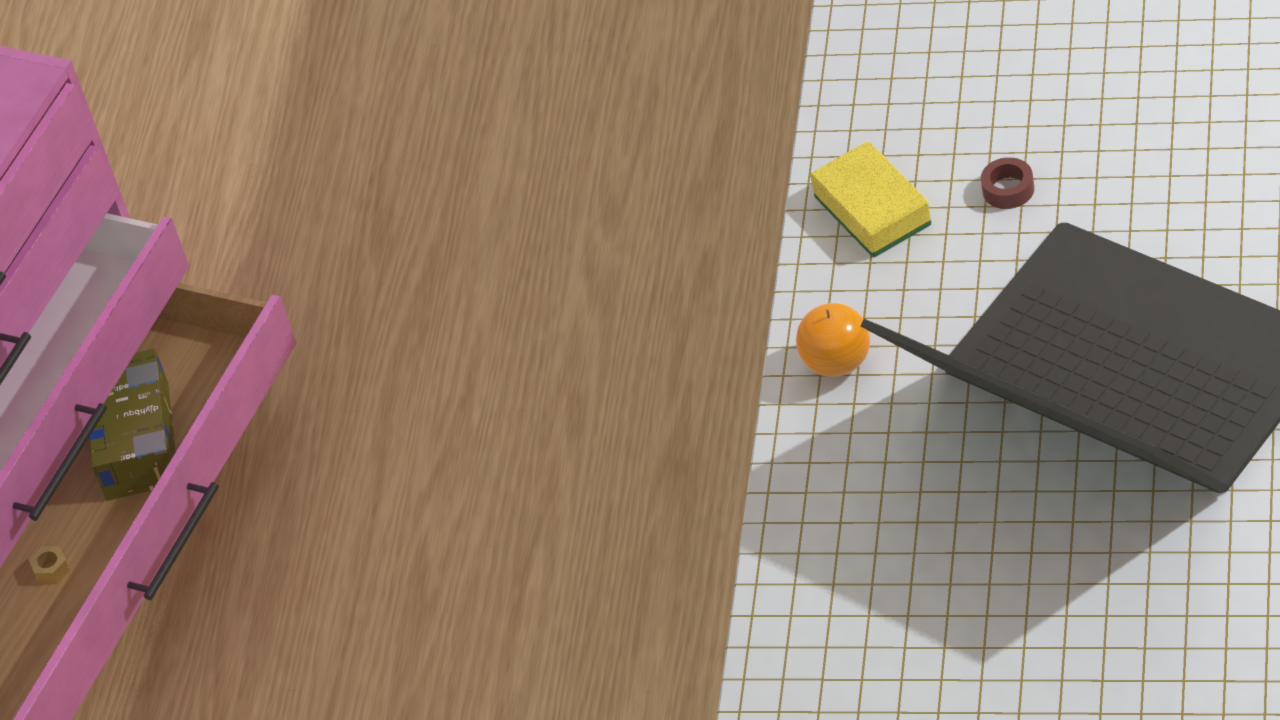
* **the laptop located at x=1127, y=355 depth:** 3.75 m
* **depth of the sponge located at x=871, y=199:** 3.90 m
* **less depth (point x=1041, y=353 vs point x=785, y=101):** point x=1041, y=353
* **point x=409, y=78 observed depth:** 5.35 m
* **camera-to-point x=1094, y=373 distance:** 3.75 m
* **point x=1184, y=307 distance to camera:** 3.78 m
